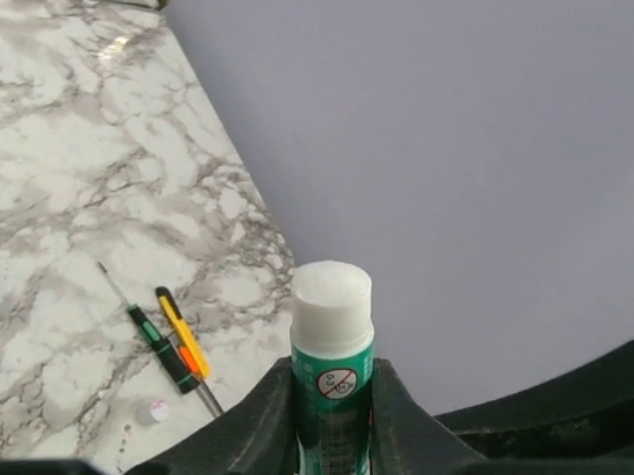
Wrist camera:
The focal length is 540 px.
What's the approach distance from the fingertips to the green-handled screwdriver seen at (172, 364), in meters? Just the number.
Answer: 0.201
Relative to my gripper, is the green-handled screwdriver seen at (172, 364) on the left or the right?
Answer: left
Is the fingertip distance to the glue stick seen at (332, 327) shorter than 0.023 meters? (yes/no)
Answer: No
